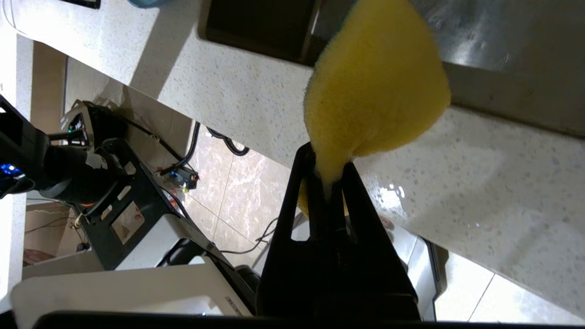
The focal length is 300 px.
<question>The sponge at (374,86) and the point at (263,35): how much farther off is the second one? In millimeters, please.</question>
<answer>Around 370 mm deeper.</answer>
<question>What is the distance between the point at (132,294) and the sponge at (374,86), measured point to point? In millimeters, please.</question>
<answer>It's about 284 mm.</answer>
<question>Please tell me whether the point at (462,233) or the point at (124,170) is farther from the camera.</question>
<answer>The point at (124,170).</answer>
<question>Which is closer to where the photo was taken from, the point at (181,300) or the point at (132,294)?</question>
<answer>the point at (132,294)</answer>
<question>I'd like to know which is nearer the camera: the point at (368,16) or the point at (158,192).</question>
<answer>The point at (368,16), by the look of it.</answer>
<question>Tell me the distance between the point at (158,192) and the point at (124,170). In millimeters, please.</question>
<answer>Around 89 mm.</answer>
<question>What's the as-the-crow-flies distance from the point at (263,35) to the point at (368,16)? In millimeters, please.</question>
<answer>Looks like 414 mm.</answer>
